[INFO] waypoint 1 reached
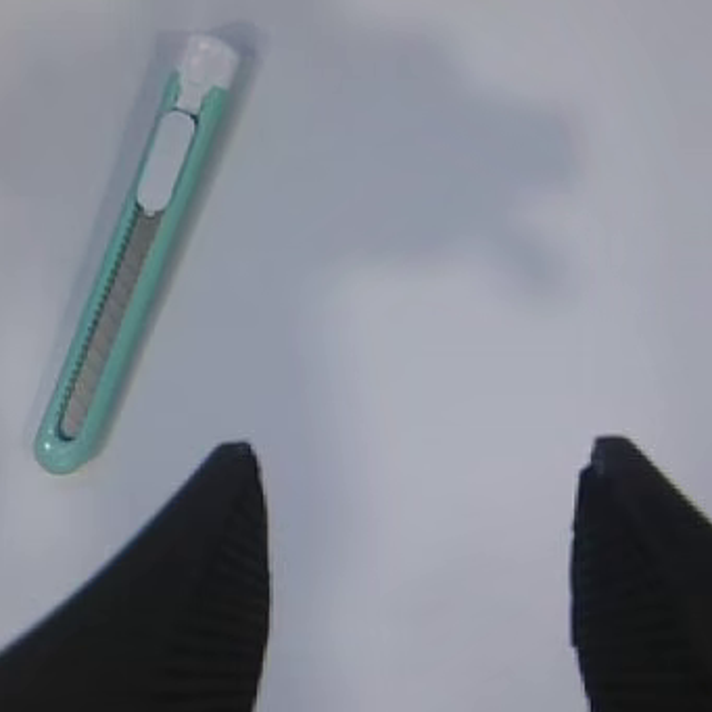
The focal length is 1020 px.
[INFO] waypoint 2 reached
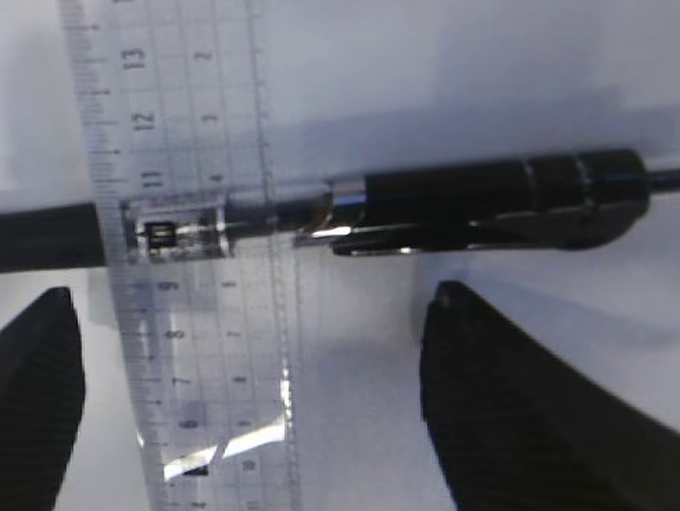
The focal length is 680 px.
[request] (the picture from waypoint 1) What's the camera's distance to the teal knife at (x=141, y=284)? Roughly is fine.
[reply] 0.29 m
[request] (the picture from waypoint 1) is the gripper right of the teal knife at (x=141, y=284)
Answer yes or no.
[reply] Yes
